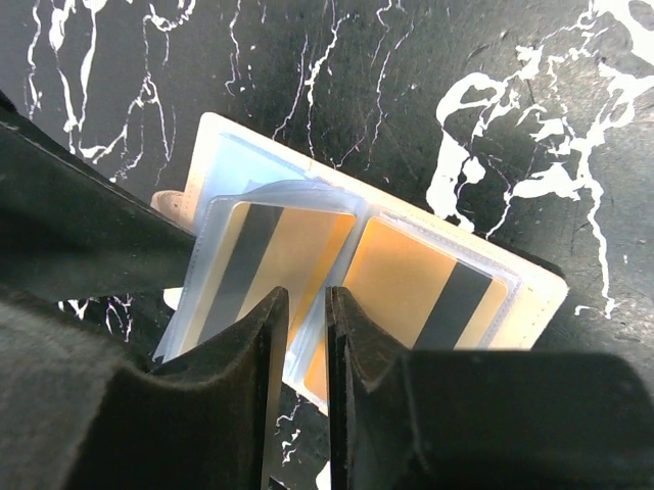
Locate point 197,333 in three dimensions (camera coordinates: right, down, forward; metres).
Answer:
(-0.049, 0.032, 0.152)

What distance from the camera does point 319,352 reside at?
0.174m

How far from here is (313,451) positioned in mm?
199

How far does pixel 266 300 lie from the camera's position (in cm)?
12.5

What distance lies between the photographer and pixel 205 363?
76mm

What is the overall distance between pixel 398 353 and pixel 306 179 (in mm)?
95

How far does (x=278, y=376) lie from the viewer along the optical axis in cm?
13.0

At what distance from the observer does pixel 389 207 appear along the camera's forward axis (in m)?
0.149

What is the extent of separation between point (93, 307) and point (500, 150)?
0.250 m

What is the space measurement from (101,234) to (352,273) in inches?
3.45

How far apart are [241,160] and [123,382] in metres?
0.148

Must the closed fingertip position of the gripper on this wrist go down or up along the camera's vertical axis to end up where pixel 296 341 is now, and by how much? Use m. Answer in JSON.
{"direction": "down", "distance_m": 0.024}

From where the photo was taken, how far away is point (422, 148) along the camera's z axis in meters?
0.143

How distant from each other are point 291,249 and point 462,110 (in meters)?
0.077

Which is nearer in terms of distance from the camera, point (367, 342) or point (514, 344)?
point (367, 342)

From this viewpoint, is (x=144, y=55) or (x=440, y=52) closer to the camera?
(x=440, y=52)

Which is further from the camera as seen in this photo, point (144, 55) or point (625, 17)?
point (144, 55)

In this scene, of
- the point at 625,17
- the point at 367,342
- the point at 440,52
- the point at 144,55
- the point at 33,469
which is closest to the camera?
the point at 33,469

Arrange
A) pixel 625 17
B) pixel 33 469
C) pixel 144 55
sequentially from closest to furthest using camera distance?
pixel 33 469 → pixel 625 17 → pixel 144 55

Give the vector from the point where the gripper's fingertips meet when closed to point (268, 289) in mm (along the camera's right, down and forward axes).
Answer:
(-15, -1, 7)

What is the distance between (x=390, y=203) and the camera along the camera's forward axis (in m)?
0.150

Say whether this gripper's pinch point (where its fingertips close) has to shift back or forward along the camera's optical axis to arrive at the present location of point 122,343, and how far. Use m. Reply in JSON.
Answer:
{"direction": "back", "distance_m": 0.076}

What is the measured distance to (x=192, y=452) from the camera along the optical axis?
0.053 meters

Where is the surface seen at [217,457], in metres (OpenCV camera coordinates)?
(-0.017, 0.032, 0.061)

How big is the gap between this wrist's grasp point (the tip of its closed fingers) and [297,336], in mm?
35

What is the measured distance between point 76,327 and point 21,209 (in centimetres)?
7.7

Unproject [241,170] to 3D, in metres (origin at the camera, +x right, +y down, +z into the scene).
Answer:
(-0.037, -0.034, 0.173)
